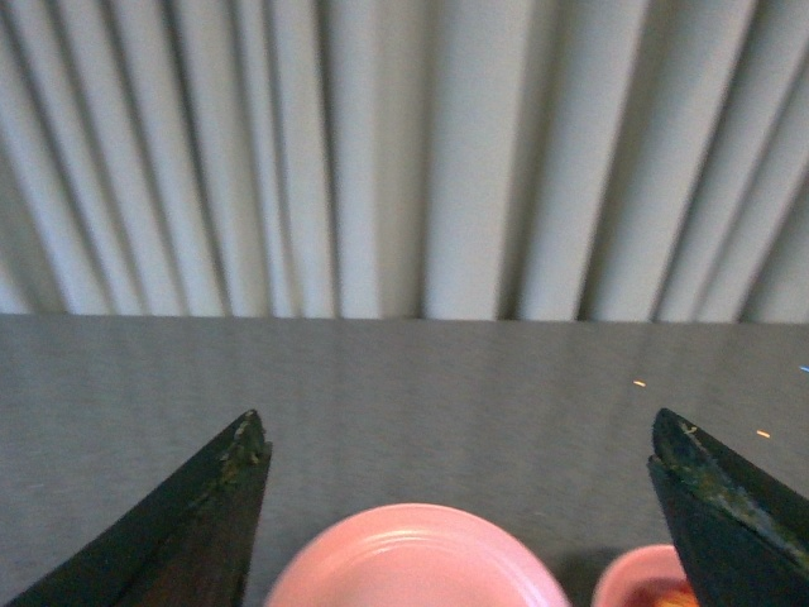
fingertip approach offset of the plate at (425, 555): 15.1 centimeters
Cam view up-or-down from the gripper's centerline for the plate at (425, 555): Down
